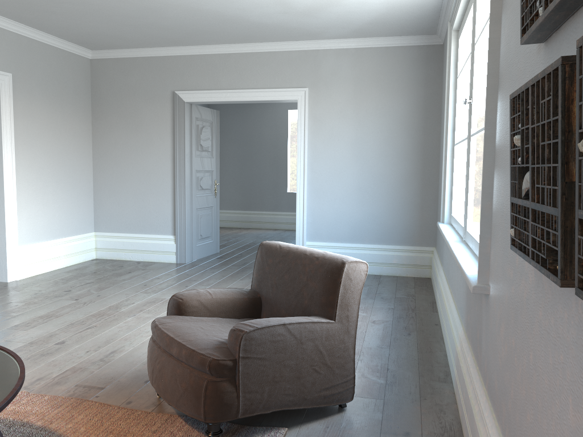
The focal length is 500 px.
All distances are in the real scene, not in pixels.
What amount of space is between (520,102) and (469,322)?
167 cm

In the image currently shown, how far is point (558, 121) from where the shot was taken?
95 cm

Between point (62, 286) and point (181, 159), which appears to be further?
point (181, 159)

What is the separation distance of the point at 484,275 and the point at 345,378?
90 centimetres

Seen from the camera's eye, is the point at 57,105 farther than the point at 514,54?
Yes

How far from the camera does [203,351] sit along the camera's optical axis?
7.22 ft

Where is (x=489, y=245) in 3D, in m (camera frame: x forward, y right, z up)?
(2.06, 0.81, -0.12)

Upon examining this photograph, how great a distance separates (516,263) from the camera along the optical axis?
155 cm

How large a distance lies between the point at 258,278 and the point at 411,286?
113 inches

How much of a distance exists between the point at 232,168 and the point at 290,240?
2.57m

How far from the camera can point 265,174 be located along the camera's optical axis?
1041 centimetres

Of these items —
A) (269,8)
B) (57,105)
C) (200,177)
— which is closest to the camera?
(269,8)

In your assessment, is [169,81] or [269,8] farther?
[169,81]

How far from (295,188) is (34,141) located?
7.62 meters

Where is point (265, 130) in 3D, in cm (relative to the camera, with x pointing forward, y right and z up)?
(1033, -53, 174)

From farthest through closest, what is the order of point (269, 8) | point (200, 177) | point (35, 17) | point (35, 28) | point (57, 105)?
point (200, 177)
point (57, 105)
point (35, 28)
point (35, 17)
point (269, 8)

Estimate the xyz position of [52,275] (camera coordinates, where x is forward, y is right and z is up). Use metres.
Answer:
(5.73, -2.72, -0.69)

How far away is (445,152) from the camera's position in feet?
14.7

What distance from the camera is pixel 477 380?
2173 millimetres

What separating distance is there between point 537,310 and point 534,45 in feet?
2.41

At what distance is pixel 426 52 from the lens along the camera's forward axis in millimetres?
5696

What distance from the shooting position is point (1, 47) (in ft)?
17.1

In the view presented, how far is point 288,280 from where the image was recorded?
109 inches
